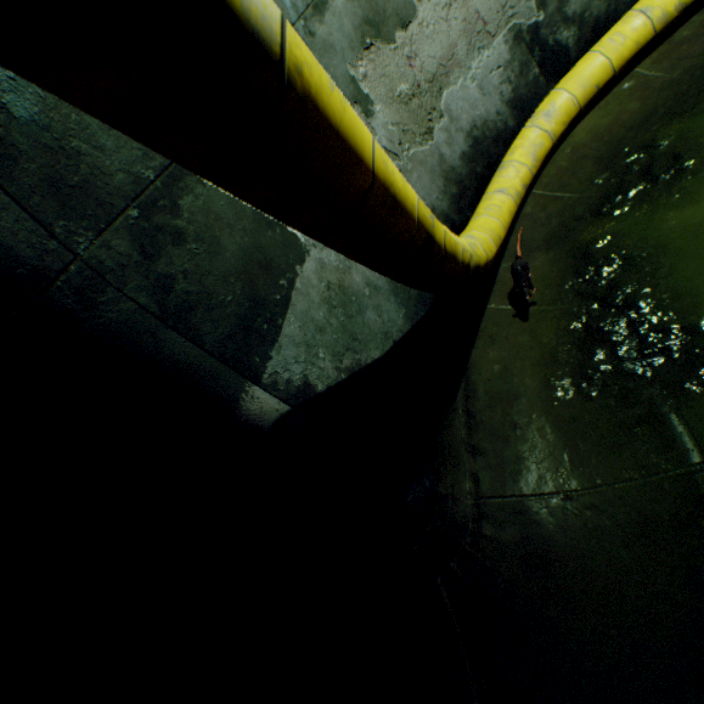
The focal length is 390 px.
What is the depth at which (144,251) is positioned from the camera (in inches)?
71.3

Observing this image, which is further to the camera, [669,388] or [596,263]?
[596,263]

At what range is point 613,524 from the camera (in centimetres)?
238

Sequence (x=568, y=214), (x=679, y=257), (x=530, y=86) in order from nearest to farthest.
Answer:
(x=679, y=257) < (x=568, y=214) < (x=530, y=86)

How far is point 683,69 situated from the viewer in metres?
4.06

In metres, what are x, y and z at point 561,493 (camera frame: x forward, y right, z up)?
(2.64, 1.42, -0.96)

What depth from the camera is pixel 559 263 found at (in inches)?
153

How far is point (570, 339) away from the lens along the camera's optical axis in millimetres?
3330

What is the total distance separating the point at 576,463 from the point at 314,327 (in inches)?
80.6

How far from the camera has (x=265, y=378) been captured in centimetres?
209

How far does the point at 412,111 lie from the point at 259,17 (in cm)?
379

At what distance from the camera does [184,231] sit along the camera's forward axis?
206 cm

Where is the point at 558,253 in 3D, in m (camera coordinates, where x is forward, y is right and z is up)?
(3.95, 2.08, 0.99)

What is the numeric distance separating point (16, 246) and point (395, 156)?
3.40 m

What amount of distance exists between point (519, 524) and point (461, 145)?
3.89m

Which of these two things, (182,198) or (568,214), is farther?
(568,214)

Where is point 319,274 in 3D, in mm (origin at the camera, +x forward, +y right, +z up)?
(2863, -242, 570)

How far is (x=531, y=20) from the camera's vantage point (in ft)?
13.9

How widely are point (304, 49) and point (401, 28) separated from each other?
12.6 feet

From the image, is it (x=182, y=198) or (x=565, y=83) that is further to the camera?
(x=565, y=83)

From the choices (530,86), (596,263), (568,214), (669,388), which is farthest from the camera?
(530,86)

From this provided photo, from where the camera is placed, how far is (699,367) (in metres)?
2.67

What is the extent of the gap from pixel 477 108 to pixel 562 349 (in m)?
2.90
